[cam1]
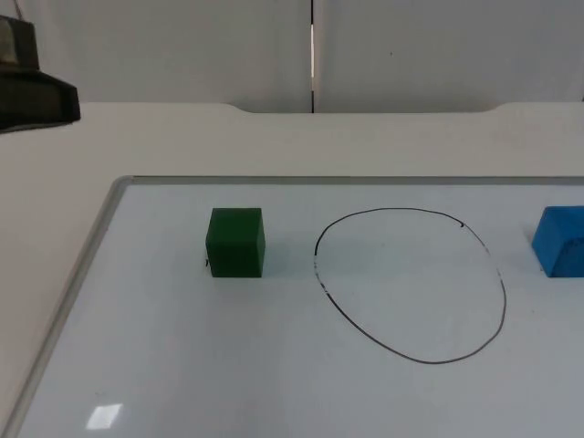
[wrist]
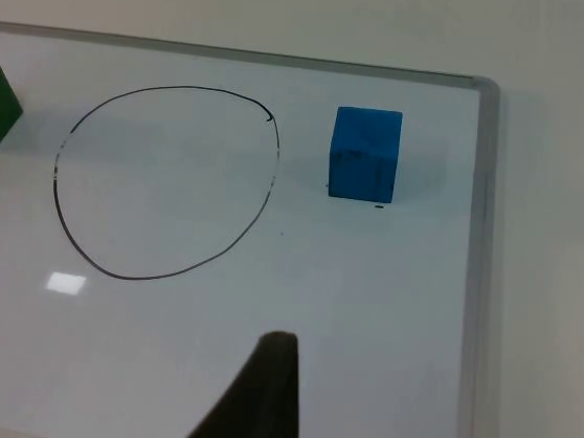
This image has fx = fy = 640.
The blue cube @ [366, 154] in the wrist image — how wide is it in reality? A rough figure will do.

Around 2 inches across.

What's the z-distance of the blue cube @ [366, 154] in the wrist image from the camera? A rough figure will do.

Looks like 18 inches.

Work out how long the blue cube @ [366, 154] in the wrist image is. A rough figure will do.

Around 3 inches, longest side.

